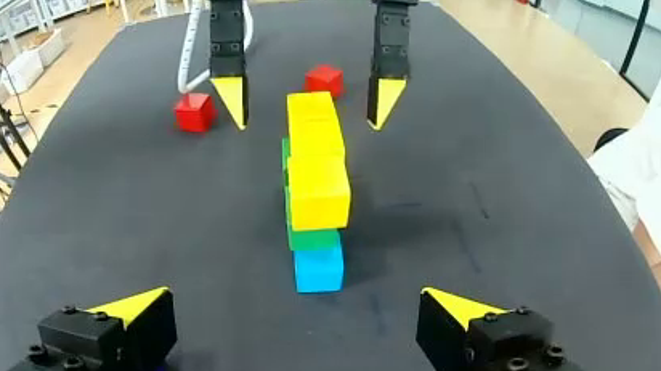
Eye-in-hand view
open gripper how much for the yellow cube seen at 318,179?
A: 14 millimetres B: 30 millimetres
B
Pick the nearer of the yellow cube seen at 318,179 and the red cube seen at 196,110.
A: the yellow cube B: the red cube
A
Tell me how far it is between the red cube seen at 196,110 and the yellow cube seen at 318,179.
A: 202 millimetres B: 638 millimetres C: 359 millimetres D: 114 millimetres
A
